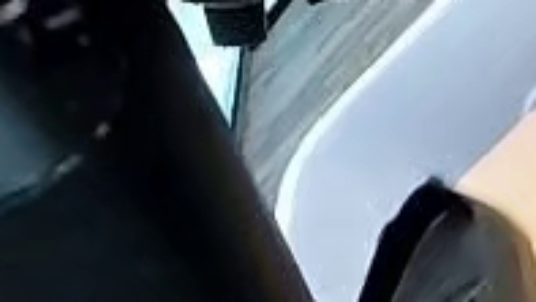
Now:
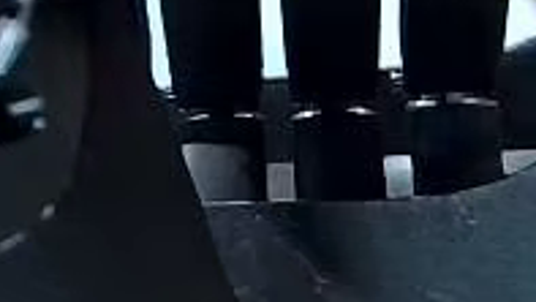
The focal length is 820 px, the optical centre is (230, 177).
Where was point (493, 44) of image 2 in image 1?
moved
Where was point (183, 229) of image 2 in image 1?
moved
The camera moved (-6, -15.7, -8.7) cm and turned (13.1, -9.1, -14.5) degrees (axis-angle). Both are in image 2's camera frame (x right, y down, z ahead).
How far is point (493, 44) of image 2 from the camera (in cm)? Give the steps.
Same point in image 1: it moved, so can't triangulate
Estimated depth: about 9.6 cm
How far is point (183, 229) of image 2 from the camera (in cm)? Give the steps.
Same point in image 1: it moved, so can't triangulate
Estimated depth: about 7.2 cm
